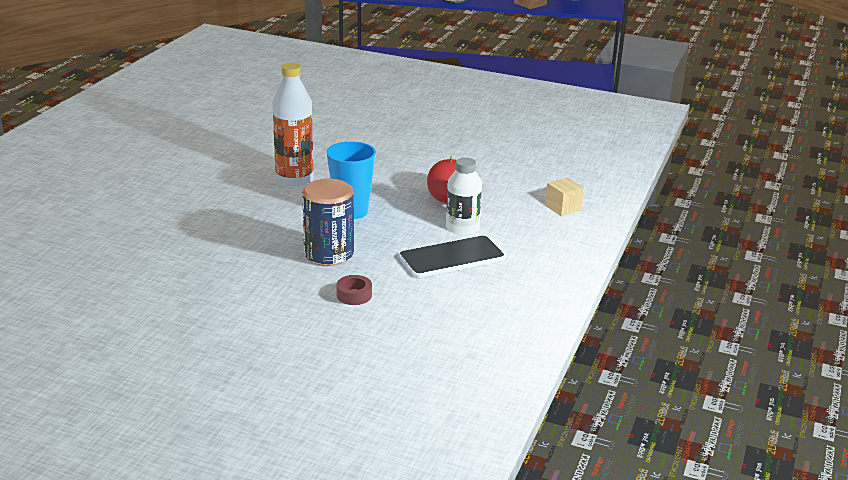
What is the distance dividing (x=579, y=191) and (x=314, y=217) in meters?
0.45

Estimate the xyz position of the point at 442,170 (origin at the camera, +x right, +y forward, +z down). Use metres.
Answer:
(0.030, 1.755, -0.111)

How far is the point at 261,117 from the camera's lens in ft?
6.80

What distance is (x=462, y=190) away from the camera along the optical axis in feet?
5.47

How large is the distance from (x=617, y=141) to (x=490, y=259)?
520 mm

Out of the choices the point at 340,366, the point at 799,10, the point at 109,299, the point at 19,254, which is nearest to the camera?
the point at 340,366

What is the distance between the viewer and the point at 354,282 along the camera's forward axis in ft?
5.09

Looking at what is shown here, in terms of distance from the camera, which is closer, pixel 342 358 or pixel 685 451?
pixel 342 358

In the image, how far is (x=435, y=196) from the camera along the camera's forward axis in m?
1.77

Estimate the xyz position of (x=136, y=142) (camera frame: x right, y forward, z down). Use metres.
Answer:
(-0.513, 1.961, -0.174)

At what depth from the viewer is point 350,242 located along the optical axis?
63.47 inches

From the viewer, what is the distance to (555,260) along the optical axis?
1.65 meters

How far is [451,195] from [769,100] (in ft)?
8.49

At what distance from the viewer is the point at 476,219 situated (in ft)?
5.58

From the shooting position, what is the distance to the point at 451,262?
63.59 inches

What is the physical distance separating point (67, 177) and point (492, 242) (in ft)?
2.38

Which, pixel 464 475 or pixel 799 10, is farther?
pixel 799 10
